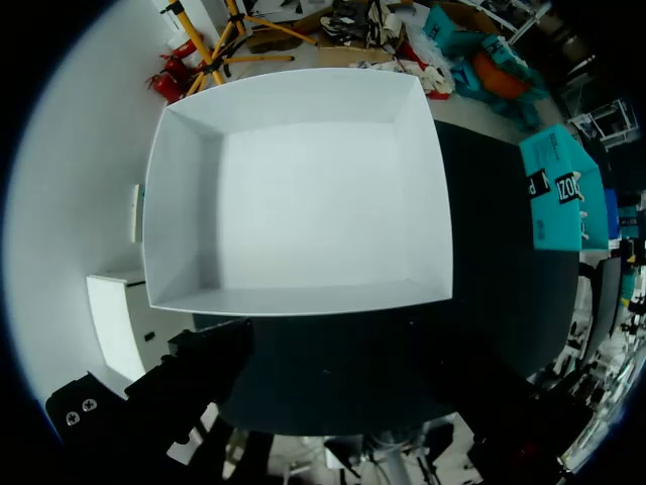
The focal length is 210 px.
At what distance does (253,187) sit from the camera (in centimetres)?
34.1

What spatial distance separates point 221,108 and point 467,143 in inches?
18.76

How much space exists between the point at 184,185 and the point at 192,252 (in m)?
0.117

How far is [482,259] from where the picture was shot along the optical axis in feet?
1.140

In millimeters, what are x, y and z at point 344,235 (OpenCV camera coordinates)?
(26, -19, 343)

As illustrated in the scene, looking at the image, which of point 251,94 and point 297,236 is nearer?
point 251,94

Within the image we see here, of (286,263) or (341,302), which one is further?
(286,263)

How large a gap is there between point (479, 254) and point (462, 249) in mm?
48

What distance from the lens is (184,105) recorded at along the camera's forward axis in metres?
0.213

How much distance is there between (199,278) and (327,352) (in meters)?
0.268

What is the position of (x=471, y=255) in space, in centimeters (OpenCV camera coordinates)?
(27.8, 1.4, 34.7)

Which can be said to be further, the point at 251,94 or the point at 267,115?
the point at 267,115

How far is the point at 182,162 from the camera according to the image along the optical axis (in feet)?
0.901

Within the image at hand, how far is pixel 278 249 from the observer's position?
13.49 inches

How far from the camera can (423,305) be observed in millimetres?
347

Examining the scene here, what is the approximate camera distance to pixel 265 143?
340mm

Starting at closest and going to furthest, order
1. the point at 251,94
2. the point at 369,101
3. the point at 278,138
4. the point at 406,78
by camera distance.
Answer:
the point at 406,78 < the point at 251,94 < the point at 369,101 < the point at 278,138

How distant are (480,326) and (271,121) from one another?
58.2cm

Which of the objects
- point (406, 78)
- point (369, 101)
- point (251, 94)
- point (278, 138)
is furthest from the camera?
point (278, 138)

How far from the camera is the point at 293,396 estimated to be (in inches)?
13.67

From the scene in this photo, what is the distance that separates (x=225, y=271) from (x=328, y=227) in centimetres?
19.4

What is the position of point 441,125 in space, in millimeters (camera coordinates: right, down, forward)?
(235, -254, 346)

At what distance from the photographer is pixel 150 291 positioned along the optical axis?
0.671 ft
